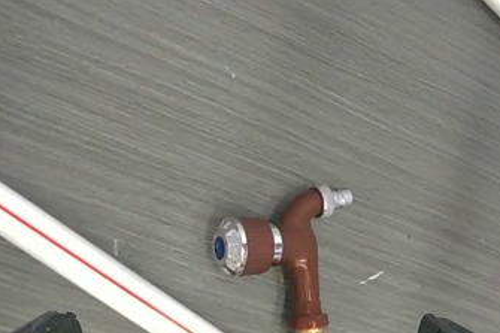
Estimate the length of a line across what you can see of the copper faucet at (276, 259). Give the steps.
True size ~ 7.0 cm
Endpoints: (214, 247), (317, 267)
Size in pixels = sqrt((317 - 214)**2 + (267 - 247)**2) = 105 px
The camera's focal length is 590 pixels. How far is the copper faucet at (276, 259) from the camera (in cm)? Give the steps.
Depth = focal length * true size / size in pixels = 590 * 7.0 / 105 = 39.3 cm
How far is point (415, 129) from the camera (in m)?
0.46
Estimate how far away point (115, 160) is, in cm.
37.0
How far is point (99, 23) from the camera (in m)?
0.37
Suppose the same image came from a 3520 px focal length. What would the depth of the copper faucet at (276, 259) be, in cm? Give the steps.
Depth = focal length * true size / size in pixels = 3520 * 7.0 / 105 = 234.7 cm
